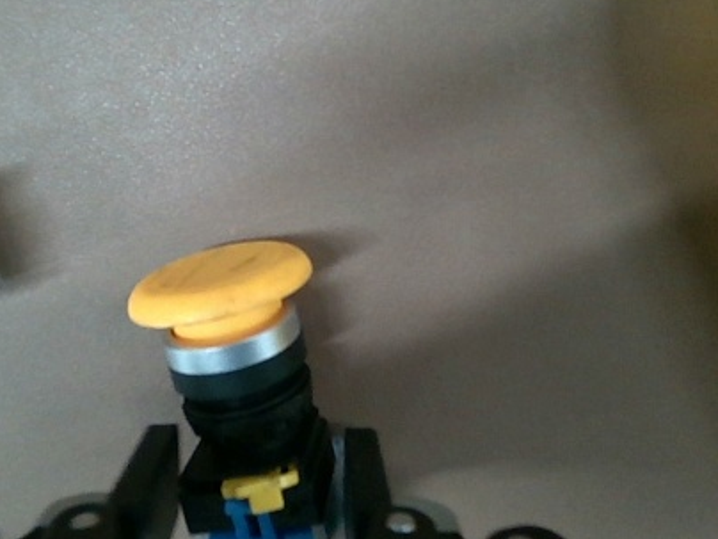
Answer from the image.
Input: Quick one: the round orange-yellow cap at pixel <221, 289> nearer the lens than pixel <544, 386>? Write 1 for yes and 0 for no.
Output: 1
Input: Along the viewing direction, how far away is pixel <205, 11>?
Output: 14.6 cm.
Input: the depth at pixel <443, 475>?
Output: 17.5 cm.
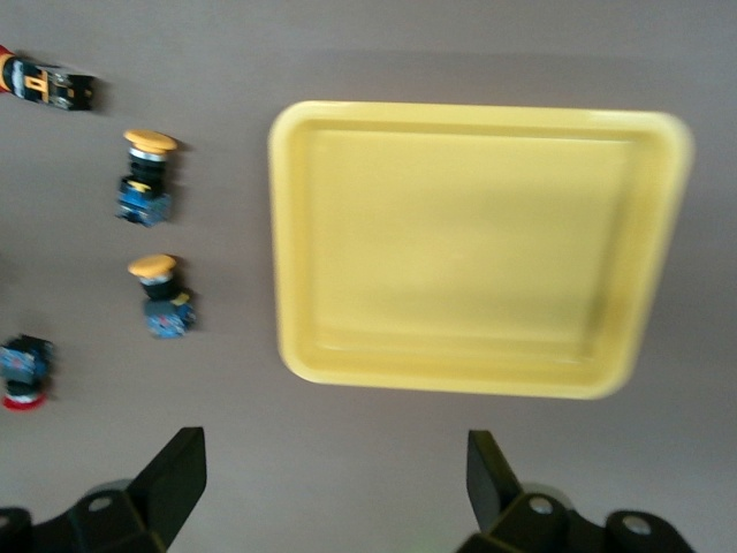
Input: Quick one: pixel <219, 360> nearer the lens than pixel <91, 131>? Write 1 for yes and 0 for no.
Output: 0
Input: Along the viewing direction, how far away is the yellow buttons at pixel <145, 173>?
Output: 38.2 cm.
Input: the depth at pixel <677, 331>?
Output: 43.0 cm.
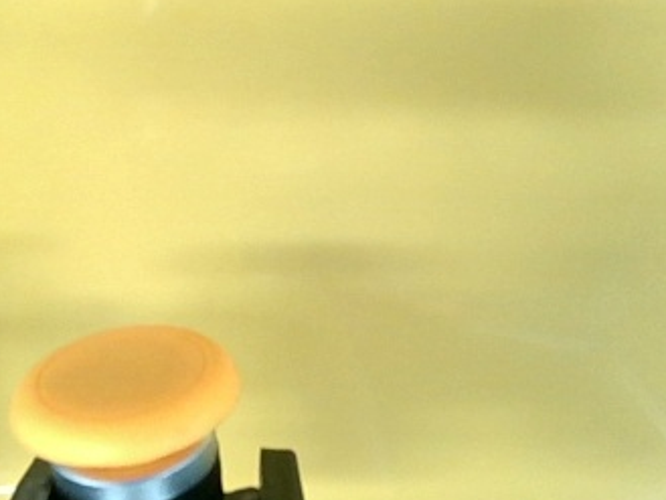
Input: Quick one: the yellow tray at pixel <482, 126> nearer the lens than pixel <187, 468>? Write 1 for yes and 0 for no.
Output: 0
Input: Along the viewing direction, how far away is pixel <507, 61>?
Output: 21.0 cm.
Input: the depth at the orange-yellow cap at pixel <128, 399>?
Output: 14.0 cm.
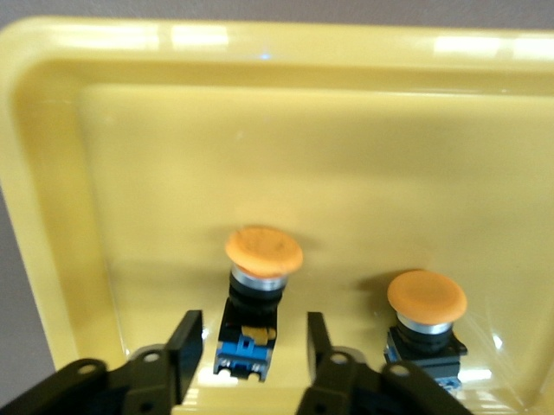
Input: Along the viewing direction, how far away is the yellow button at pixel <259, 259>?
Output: 16.6 cm.
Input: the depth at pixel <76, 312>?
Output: 17.9 cm.
